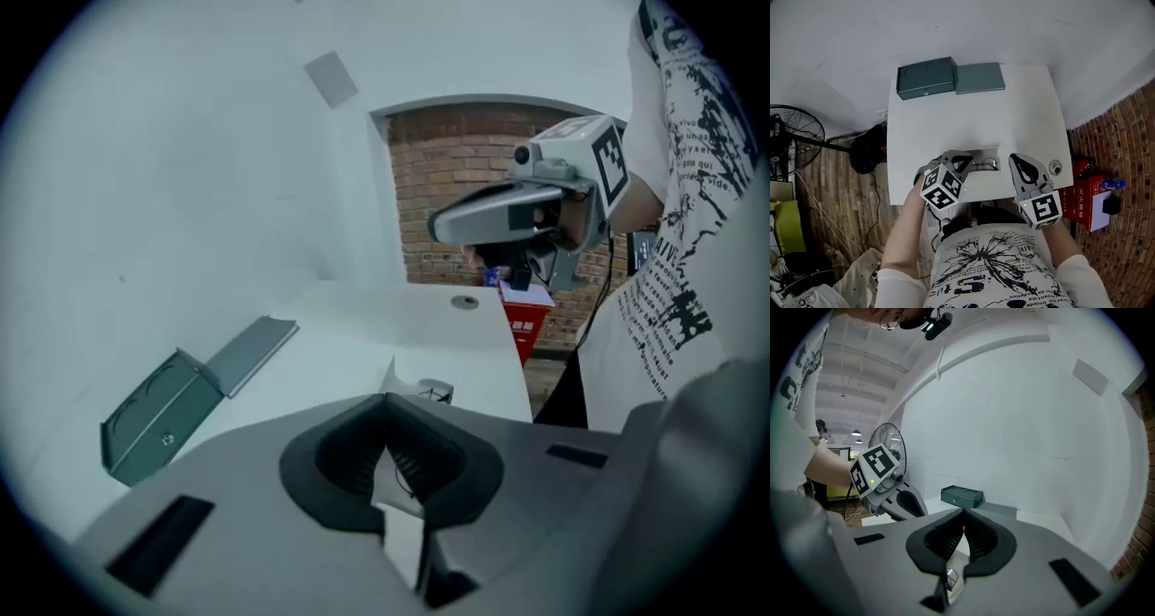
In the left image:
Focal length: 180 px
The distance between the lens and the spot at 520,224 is 11 centimeters.
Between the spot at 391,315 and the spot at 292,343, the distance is 26 centimeters.
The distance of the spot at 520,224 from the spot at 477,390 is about 24 centimeters.
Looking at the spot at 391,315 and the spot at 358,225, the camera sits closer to the spot at 391,315.
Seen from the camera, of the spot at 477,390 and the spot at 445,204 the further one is the spot at 445,204.
